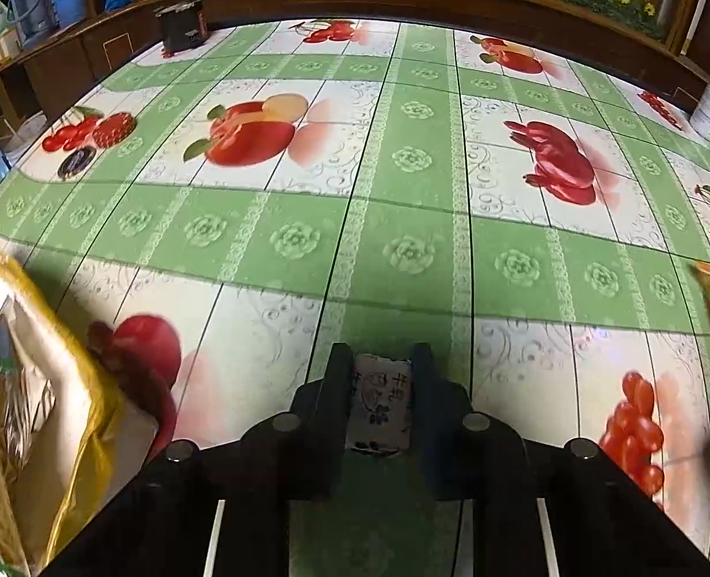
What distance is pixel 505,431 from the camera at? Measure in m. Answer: around 0.073 m
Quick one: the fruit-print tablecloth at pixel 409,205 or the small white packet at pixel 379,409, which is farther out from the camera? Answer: the fruit-print tablecloth
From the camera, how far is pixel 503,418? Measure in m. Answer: around 0.116 m
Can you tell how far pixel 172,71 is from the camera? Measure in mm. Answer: around 277 mm
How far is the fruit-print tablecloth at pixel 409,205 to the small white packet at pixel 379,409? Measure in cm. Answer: around 10.1 cm
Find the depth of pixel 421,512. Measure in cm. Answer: around 10.1 cm
